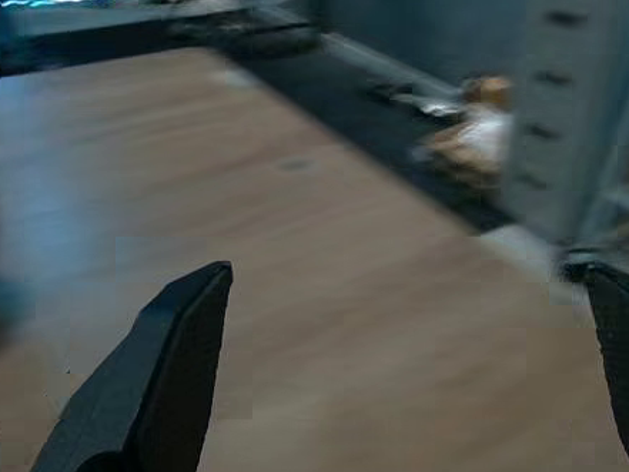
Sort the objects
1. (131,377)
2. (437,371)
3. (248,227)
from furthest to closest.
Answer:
(248,227) > (437,371) > (131,377)

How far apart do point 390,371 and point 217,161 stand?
0.254m

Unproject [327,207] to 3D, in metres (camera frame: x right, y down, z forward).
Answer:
(0.009, -0.020, 0.404)

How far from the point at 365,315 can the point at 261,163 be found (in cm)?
19.5

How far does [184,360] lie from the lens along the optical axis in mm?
85

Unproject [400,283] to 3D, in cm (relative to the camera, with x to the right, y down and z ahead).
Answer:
(4.9, 2.7, 33.2)

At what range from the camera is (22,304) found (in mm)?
327

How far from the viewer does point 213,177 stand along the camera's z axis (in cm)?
44.4

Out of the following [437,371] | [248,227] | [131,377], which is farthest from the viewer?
[248,227]

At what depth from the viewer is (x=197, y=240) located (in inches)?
14.83

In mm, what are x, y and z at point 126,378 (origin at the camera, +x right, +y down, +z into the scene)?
(-24, 18, 77)

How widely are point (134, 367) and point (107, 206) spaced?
1.177 ft

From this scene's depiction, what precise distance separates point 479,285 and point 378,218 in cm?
9.0

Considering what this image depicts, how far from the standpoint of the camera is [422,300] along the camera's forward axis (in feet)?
1.042

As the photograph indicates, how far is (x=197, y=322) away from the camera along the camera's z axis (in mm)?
91

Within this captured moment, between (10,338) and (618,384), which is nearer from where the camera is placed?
(618,384)

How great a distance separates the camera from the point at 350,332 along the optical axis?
0.298 metres

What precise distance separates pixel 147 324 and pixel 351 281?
251 mm

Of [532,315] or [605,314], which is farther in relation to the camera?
[532,315]

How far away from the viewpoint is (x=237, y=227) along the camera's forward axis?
0.388 m

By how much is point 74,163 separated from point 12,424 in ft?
0.845

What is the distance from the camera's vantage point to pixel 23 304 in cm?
32.7

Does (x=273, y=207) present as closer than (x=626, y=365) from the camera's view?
No
